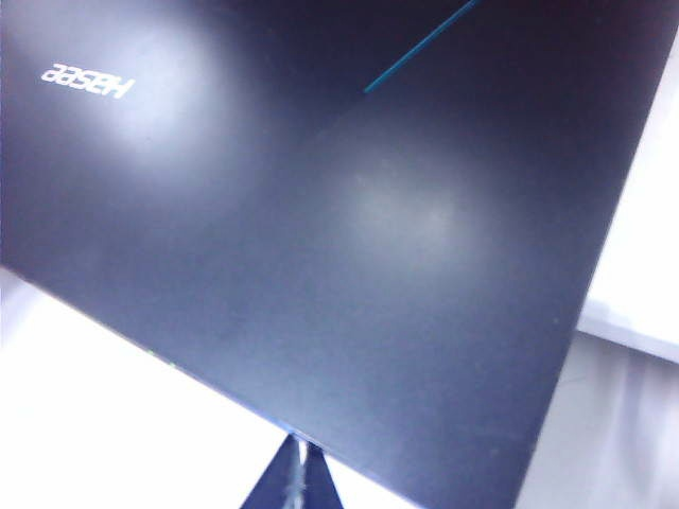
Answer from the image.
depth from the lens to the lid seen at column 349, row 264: 11.2 centimetres.
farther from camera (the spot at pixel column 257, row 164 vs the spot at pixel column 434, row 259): The spot at pixel column 257, row 164.
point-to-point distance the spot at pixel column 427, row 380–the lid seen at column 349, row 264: 3.2 centimetres.
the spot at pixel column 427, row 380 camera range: 9.5 centimetres.
